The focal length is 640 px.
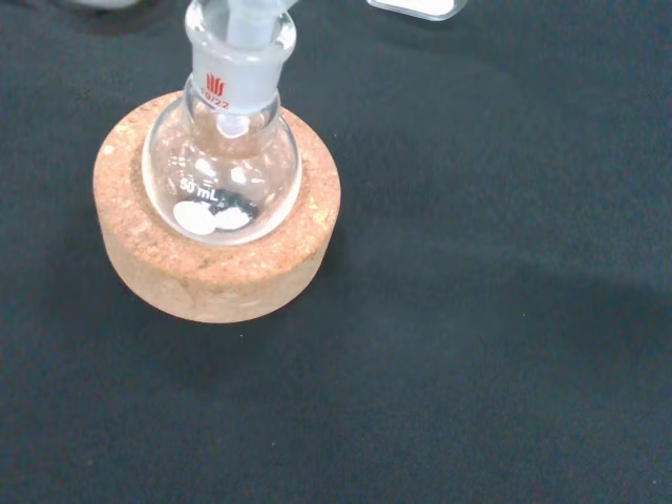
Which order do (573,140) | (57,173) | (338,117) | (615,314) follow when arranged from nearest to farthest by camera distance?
(57,173) < (615,314) < (338,117) < (573,140)

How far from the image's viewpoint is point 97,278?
0.696 feet

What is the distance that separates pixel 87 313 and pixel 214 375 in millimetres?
45

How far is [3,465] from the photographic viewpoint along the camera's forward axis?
0.179 meters

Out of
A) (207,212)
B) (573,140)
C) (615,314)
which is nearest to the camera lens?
(207,212)

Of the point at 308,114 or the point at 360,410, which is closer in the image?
the point at 360,410

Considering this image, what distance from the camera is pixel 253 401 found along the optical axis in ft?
0.664

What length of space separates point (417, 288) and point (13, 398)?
0.136m

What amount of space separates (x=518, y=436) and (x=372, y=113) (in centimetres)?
14.3

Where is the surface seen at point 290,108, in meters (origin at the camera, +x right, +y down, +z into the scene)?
(-0.020, -0.060, 0.268)

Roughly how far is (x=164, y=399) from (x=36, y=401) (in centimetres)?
3.6

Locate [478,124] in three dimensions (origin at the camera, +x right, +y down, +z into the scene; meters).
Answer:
(0.062, -0.057, 0.287)

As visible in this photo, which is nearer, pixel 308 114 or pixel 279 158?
pixel 279 158

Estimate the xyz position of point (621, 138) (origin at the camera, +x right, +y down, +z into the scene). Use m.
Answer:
(0.132, -0.054, 0.302)

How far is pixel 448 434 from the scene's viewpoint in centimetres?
21.1

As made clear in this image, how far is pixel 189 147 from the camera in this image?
0.606 ft

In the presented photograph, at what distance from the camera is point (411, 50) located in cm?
30.2

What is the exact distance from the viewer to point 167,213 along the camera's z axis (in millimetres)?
191

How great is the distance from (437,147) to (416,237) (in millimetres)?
49

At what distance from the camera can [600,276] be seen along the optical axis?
0.845 ft

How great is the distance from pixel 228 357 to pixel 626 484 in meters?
0.138

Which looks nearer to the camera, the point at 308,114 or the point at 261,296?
the point at 261,296

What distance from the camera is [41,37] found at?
0.259 m
